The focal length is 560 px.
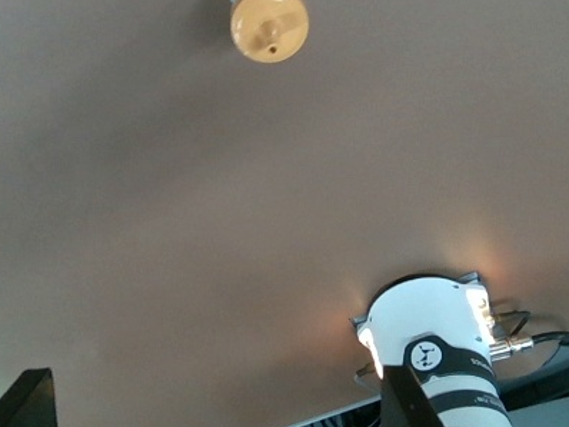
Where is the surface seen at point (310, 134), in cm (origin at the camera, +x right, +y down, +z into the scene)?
(2.9, -8.8, 61.2)

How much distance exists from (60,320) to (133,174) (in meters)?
0.285

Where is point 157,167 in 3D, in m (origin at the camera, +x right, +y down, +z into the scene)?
(-0.145, -0.053, 0.626)

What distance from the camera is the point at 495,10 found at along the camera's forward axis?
1.755 ft

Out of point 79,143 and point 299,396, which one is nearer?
point 79,143

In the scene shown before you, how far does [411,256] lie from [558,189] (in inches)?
7.70

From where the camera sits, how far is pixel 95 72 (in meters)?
0.545

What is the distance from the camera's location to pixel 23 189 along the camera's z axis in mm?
631

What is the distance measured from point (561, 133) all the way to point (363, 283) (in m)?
0.308

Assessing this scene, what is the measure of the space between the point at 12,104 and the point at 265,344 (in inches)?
19.31

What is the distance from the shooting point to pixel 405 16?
1.746 ft

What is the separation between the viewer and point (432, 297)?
2.424 feet

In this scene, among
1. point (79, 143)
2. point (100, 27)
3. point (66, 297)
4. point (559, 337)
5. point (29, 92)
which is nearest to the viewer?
point (100, 27)

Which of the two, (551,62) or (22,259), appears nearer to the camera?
(551,62)

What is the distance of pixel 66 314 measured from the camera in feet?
2.536

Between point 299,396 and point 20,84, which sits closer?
point 20,84

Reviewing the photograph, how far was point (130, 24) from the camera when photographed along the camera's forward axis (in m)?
0.517

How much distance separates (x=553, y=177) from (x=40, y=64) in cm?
59.4

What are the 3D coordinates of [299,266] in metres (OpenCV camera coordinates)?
(0.019, 0.069, 0.741)

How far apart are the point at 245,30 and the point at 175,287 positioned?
46.2 centimetres

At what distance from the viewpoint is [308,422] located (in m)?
0.982

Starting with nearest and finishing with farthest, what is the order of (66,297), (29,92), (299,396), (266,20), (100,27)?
1. (266,20)
2. (100,27)
3. (29,92)
4. (66,297)
5. (299,396)

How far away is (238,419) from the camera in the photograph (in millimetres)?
963
